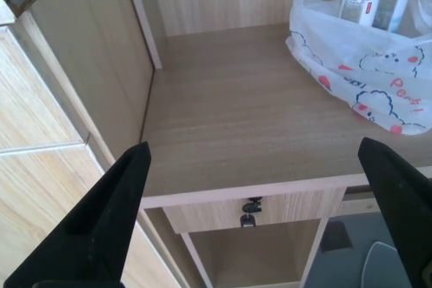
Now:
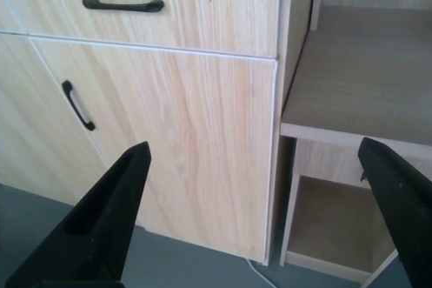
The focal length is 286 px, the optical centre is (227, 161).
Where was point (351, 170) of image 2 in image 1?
[230, 216]
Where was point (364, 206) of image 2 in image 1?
hidden
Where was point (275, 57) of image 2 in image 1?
[82, 141]
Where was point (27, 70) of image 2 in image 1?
out of view
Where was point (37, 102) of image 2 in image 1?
out of view
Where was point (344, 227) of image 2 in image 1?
[264, 243]
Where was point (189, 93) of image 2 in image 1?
[4, 196]
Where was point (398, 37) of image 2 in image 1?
[244, 60]
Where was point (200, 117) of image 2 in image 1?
[36, 214]
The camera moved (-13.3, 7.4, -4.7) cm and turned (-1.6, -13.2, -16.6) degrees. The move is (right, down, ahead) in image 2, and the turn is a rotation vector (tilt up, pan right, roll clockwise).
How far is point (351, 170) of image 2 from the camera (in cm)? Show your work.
Same point in image 1: (230, 216)
Lens distortion: small
Corrected for the turn = (230, 216) rotated by (1.6, 13.2, 16.6) degrees = (281, 217)
Shift in x = 281 - 351 = -70 px
Pixels from centre = 281 - 227 = 54 px
Depth = (focal length · move right - pixels from centre · move ahead) / shift = (286 · (-13.3) - 54 · (-4.7)) / (-70) = (-3803.8 - (-253.8)) / (-70) = -3550 / (-70) = 50.7 cm
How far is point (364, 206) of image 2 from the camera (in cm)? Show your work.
Same point in image 1: hidden, so can't triangulate
Estimated depth ≈ 93.6 cm
